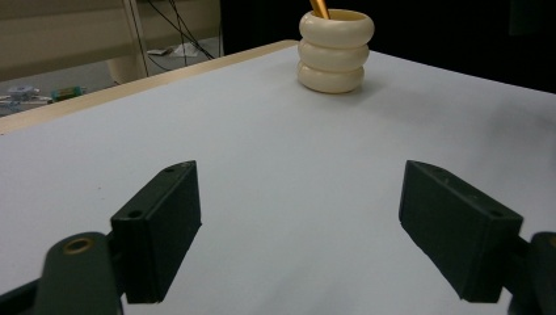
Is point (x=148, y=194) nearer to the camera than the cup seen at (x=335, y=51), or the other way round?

point (x=148, y=194)

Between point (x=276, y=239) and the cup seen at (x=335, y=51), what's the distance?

about 27.5 centimeters

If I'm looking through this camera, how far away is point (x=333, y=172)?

about 28.2 centimeters

